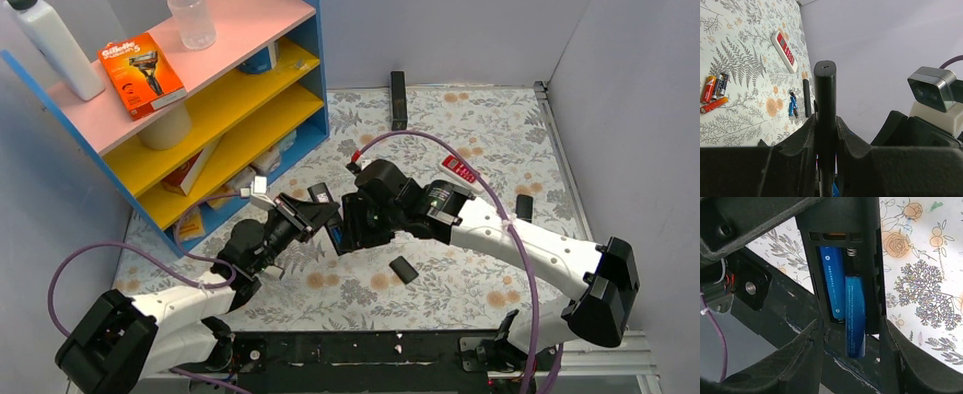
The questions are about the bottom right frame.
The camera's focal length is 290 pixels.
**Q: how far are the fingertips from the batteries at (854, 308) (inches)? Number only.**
0.5

